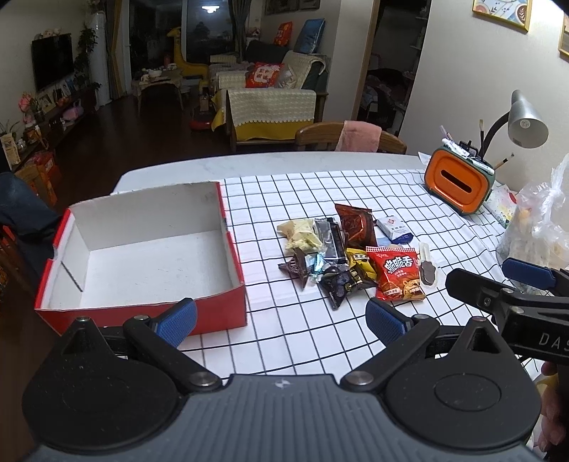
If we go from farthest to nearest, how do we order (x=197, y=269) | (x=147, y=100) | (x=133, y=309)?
(x=147, y=100), (x=197, y=269), (x=133, y=309)

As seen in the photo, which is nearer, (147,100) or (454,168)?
(454,168)

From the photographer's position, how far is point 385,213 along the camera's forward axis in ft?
1.951

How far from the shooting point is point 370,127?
915 millimetres

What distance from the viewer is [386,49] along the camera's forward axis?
3.068 m

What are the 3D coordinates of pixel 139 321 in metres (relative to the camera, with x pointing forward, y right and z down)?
(0.087, -0.054, 0.032)

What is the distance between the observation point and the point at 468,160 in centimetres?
55.2

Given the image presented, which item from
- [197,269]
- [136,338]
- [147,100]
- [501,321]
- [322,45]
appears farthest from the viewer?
[147,100]

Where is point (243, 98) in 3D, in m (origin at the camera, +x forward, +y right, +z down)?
(1.838, -0.298, -1.061)

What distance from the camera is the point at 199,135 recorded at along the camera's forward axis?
2.432 m

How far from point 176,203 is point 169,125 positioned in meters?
2.714

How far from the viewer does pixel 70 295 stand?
317 millimetres

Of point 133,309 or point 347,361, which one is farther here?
point 347,361

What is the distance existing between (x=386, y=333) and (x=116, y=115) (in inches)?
160.45

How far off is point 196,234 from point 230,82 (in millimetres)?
2472

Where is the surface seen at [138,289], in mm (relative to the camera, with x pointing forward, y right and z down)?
(384, -234, 86)

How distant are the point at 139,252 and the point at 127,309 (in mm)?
214

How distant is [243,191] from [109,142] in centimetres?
263.3

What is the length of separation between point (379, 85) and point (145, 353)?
4.036 metres

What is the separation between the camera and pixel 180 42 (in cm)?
347.1

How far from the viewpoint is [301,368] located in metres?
0.330

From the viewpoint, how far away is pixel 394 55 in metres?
2.959

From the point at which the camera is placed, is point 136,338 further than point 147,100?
No
